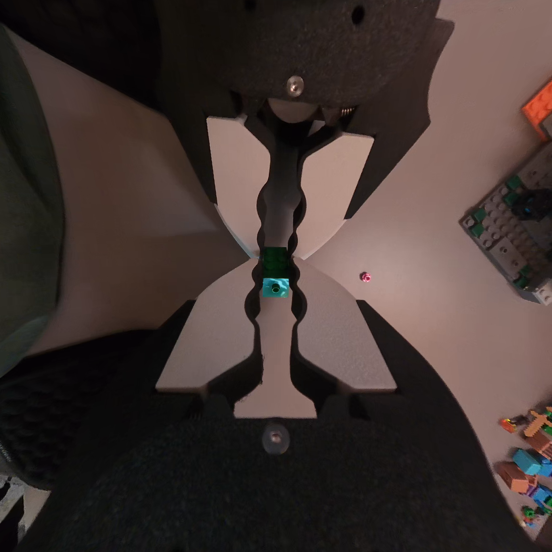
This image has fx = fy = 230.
The camera's distance to the surface at (80, 13) is greater than its distance to the surface at (321, 387) by 64 mm.
Comparing how far the surface at (514, 424) and the surface at (126, 139) are from the camera, the farther is the surface at (514, 424).
The camera sees the surface at (76, 36) at a depth of 136 mm.
